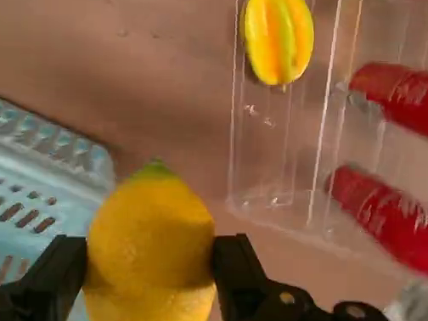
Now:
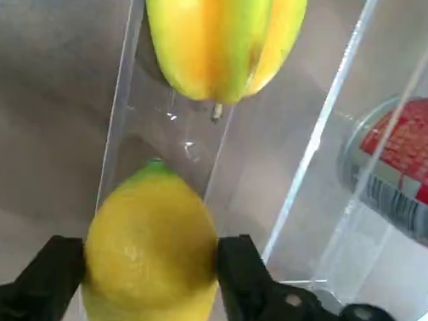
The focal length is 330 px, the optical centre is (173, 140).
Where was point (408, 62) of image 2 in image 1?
[388, 40]
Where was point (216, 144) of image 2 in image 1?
[286, 108]
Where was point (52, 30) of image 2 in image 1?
[203, 70]
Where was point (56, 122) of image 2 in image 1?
[208, 110]
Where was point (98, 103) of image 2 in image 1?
[225, 98]
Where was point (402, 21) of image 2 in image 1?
[377, 20]
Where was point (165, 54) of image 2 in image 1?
[257, 69]
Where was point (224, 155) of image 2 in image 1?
[292, 113]
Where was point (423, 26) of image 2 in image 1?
[391, 20]
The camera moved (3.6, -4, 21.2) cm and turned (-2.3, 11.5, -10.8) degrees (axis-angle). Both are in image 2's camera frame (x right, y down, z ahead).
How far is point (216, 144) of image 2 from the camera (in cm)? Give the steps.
In image 1: (286, 108)
Lens distortion: small
With the camera's turn undone = (286, 108) rotated by (2.3, -11.5, 10.8) degrees = (221, 111)
Disparity in y = 111 - 144 = -33 px
Pixels from centre = 111 - 140 = -29 px
Depth = (focal length * move down - pixels from centre * move ahead) / disparity = (330 * (-4) - (-29) * 21.2) / (-33) = (-1320 - (-614.8)) / (-33) = -705.2 / (-33) = 21.4 cm
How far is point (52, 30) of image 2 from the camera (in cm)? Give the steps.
In image 1: (203, 70)
Lens distortion: small
With the camera's turn undone = (203, 70) rotated by (2.3, -11.5, 10.8) degrees = (151, 57)
Disparity in x = 151 - 52 = 99 px
Pixels from centre = 151 - 173 = -22 px
Depth = (focal length * move right - pixels from centre * move ahead) / disparity = (330 * 3.6 - (-22) * 21.2) / 99 = (1188 - (-466.4)) / 99 = 1654.4 / 99 = 16.7 cm
